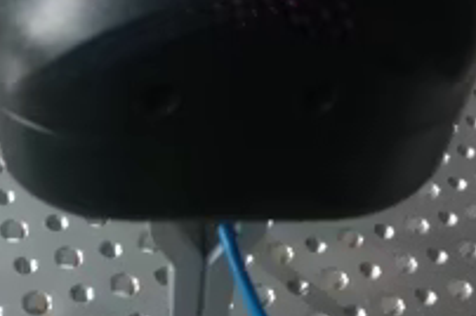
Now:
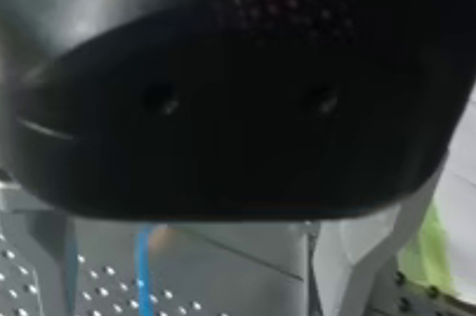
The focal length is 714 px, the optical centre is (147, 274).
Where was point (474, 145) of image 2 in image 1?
out of view
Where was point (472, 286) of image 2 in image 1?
out of view
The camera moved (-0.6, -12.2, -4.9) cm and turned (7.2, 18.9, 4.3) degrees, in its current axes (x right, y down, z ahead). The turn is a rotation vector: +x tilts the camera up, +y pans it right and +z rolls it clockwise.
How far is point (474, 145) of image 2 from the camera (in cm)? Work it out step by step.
Match in image 1: out of view, so can't triangulate
Depth by eye: about 81.9 cm
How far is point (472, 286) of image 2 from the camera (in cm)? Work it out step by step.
Match in image 1: out of view, so can't triangulate
Depth by eye: about 59.6 cm
